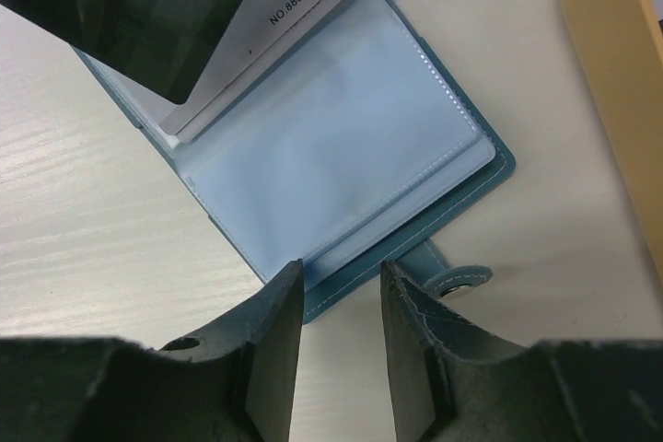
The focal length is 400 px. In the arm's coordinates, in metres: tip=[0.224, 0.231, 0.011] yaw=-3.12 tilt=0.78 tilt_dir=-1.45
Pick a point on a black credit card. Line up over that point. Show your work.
Black credit card: pixel (150, 37)
Spot straight below the gripper: (340, 267)
Error right in the picture ≈ -0.048 m
Error up in the picture ≈ 0.071 m
Picture right, in the arm's axes = (cos(yaw), sin(yaw)) = (cos(-3.12), sin(-3.12)) = (-1.000, -0.022)
Picture up, in the arm's axes = (-sin(yaw), cos(yaw)) = (0.022, -1.000)
Move = error right × picture right + error up × picture up = -0.048 × (-1.000, -0.022) + 0.071 × (0.022, -1.000) = (0.050, -0.070) m
Goal = tip + move = (0.224, 0.231) + (0.050, -0.070) = (0.274, 0.161) m
Length of the move = √(0.050² + (-0.070)²) = 0.086 m
Lined up already (within 0.02 m)? 0.086 ≥ 0.02, so no
